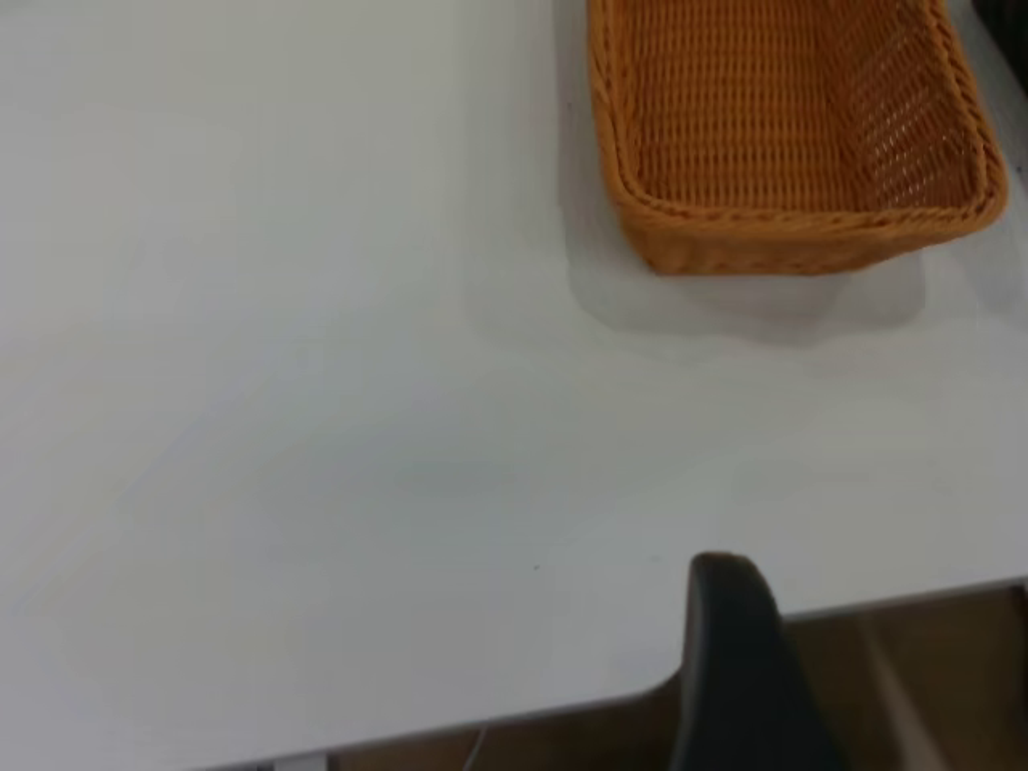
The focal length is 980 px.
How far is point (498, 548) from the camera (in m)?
0.48
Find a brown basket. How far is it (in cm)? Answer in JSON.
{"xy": [783, 135], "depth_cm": 59.0}
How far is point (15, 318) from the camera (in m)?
0.52
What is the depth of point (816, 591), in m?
0.48
